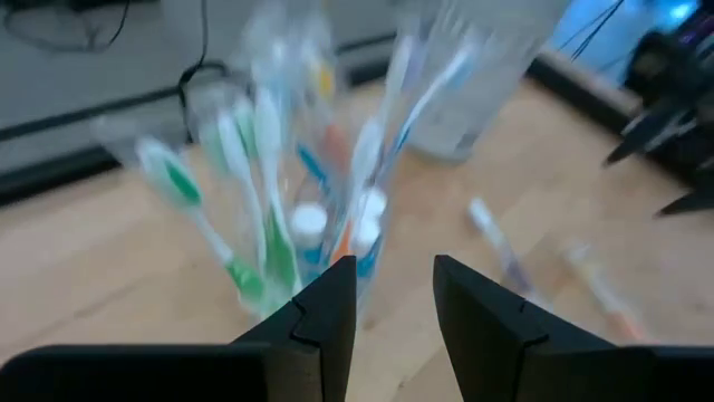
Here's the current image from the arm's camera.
The camera sees the station at pixel [393, 296] at a depth of 31.3cm.
Pixel [68, 25] is at a depth of 172.8cm.
Pixel [81, 116] has a depth from the camera of 142.0cm.
Pixel [213, 18] is at a depth of 204.9cm.
The distance between the lens and pixel [420, 105] is 27.7cm.
The distance from the station at pixel [393, 296] to pixel [420, 105] is 16.1cm.
Looking at pixel [146, 36] and pixel [109, 159], the one further back is pixel [146, 36].
